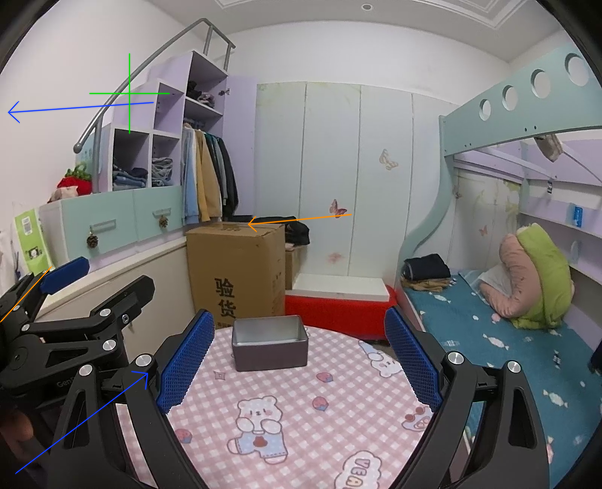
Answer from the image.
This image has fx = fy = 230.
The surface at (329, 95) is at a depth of 1420 millimetres.
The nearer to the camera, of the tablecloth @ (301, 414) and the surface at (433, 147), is the tablecloth @ (301, 414).
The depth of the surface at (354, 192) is 1582 millimetres.
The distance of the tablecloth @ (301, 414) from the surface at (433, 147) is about 1777 millimetres.
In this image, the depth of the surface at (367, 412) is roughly 303 millimetres.
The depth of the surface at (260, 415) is 304 millimetres.
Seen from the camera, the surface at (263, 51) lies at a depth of 1376 millimetres.
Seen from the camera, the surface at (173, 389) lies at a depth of 66 millimetres.
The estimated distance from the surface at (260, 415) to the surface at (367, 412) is 175 millimetres.
